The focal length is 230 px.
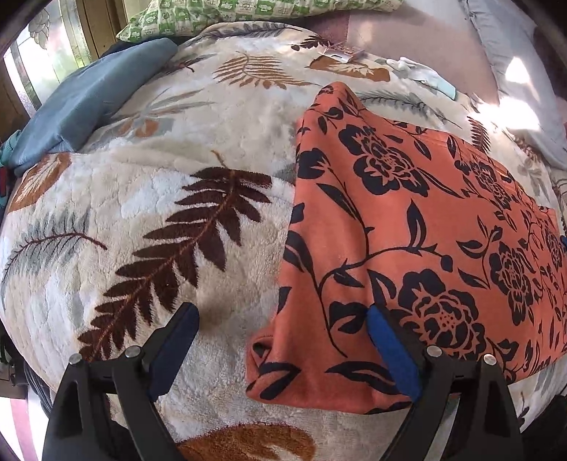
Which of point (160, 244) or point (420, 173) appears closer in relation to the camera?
point (160, 244)

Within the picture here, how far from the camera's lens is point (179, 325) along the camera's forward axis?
0.085 m

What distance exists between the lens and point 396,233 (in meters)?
0.124

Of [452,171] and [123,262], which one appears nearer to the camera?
[123,262]

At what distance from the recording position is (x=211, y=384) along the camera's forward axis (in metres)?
0.096

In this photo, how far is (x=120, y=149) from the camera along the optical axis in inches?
6.76

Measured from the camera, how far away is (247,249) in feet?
0.447

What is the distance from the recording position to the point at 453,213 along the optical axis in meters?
0.134

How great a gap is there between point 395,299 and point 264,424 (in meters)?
0.101

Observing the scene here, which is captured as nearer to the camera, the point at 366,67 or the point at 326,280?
the point at 326,280

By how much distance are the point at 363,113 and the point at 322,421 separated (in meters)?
0.254

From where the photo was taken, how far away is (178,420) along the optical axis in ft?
0.272

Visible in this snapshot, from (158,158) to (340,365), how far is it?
0.193m

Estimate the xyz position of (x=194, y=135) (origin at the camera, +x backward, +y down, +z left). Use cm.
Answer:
(-19.1, -9.3, 8.5)

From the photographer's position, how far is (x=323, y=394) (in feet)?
0.252

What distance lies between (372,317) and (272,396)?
5.9cm

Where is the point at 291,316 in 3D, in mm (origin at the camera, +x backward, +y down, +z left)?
(-91, 36, -4)
